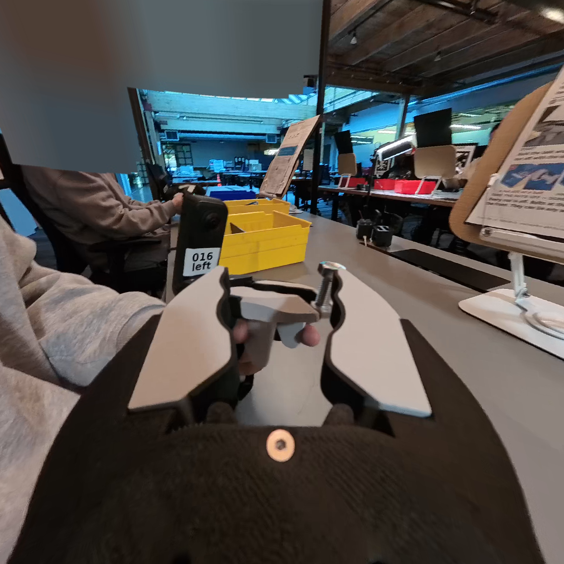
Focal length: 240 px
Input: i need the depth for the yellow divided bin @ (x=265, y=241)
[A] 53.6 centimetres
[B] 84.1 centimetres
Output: [A] 53.6 centimetres
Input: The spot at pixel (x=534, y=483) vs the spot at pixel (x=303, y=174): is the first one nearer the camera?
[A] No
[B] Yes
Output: [B] Yes
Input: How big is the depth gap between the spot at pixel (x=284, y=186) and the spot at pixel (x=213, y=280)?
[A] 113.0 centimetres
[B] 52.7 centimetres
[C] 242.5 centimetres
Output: [A] 113.0 centimetres
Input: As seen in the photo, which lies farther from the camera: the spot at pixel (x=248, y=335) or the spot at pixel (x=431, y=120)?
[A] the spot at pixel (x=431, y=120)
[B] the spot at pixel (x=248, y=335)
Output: [A] the spot at pixel (x=431, y=120)
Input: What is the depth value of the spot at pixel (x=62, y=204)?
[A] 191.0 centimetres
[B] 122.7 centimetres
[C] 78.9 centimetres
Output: [C] 78.9 centimetres
